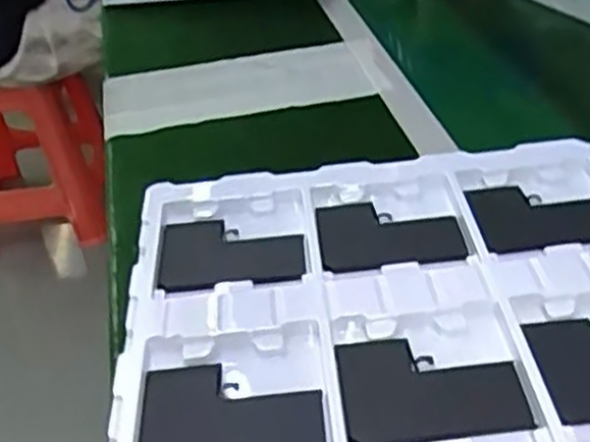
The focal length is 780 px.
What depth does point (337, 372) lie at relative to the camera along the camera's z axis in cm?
40.6

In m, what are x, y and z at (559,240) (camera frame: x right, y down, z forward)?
(0.163, 0.012, 0.471)

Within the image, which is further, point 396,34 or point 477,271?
point 396,34

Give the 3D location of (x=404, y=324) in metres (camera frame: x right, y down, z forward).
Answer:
(0.059, 0.056, 0.422)

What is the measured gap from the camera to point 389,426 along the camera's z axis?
375 millimetres

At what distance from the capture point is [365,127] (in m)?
0.879

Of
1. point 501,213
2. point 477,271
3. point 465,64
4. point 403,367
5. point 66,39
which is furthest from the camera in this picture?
point 66,39

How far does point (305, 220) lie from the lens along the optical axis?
20.35 inches

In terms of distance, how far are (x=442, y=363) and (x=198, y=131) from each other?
514 mm

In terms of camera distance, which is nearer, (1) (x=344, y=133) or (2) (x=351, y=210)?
(2) (x=351, y=210)

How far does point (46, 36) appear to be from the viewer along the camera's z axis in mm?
1614

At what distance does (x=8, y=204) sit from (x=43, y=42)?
0.436 m

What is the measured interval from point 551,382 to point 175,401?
189 mm

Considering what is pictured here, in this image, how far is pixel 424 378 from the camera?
39.6cm

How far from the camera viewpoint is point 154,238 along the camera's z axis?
1.667 ft

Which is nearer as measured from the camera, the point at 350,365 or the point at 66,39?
the point at 350,365

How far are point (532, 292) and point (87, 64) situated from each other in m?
1.387

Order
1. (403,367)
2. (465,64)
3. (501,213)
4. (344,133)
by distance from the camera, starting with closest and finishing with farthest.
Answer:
1. (403,367)
2. (501,213)
3. (344,133)
4. (465,64)

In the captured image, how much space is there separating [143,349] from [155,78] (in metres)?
0.543

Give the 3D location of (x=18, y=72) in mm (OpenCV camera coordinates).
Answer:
(-564, -303, 1612)

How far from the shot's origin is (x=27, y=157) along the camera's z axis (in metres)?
2.167

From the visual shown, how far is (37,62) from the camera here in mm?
1625

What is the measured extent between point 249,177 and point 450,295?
0.179 meters
